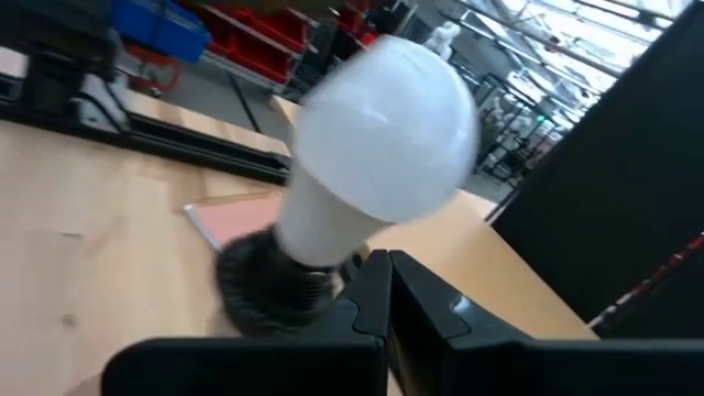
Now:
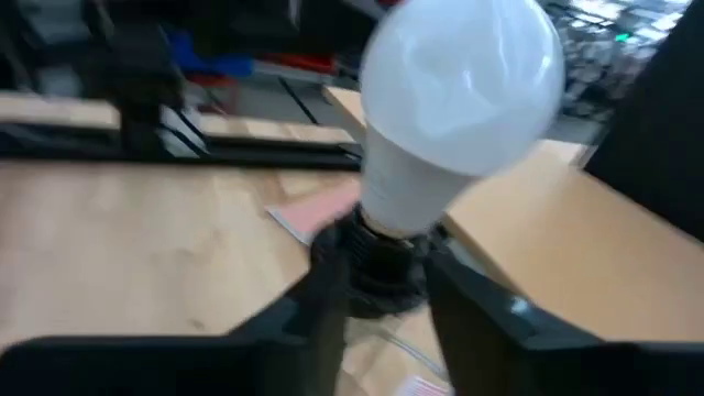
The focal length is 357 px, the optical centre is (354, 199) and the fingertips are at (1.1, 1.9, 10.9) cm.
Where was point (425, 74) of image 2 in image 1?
[359, 126]
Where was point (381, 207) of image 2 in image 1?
[295, 235]
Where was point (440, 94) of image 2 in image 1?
[368, 146]
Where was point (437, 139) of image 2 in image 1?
[359, 183]
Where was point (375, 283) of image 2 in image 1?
[274, 307]
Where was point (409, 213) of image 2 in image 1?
[322, 246]
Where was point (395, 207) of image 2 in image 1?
[309, 238]
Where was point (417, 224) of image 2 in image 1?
[328, 258]
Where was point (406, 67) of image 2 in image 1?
[344, 117]
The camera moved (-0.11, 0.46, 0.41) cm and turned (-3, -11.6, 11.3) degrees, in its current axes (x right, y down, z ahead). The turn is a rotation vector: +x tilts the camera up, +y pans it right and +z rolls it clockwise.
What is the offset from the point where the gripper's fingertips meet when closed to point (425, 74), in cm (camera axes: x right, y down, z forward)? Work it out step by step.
Same point in image 1: (359, 126)
Lens distortion: small
Without the rotation = (359, 126) rotated by (3, 11.6, -11.3) degrees = (416, 98)
Disparity in y = 98 - 74 = 24 px
Pixels from centre = 98 - 199 = -101 px
Depth = (focal length × move down - pixels from centre × move ahead) / disparity = (357 × 0.46 - (-101) × 0.41) / 24 = (164.22 - (-41.41)) / 24 = 205.63 / 24 = 8.6 cm
Right of the camera = (x - centre x) × depth / focal length = (425 - 354) × 8.6 / 357 = 1.7 cm
Down from the camera = (y - centre y) × depth / focal length = (74 - 199) × 8.6 / 357 = -3.0 cm
From the fingertips = (right, down, depth) - fingertips = (1.7, -3.0, 8.6) - (1.1, 1.9, 10.9) = (0.6, -4.9, -2.3) cm
If I closed now, would that point be between the fingertips? no
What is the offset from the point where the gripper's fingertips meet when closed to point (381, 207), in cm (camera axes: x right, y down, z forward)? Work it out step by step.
Same point in image 1: (295, 235)
Lens distortion: small
Without the rotation = (295, 235) rotated by (3, 11.6, -11.3) degrees = (374, 220)
Disparity in y = 220 - 207 = 13 px
Pixels from centre = 220 - 199 = 21 px
Depth = (focal length × move down - pixels from centre × move ahead) / disparity = (357 × 0.46 - 21 × 0.41) / 13 = (164.22 - 8.61) / 13 = 155.61 / 13 = 12.0 cm
Right of the camera = (x - centre x) × depth / focal length = (381 - 354) × 12.0 / 357 = 0.9 cm
Down from the camera = (y - centre y) × depth / focal length = (207 - 199) × 12.0 / 357 = 0.3 cm
From the fingertips = (right, down, depth) - fingertips = (0.9, 0.3, 12.0) - (1.1, 1.9, 10.9) = (-0.2, -1.6, 1.1) cm
If I closed now, would that point be between the fingertips? maybe
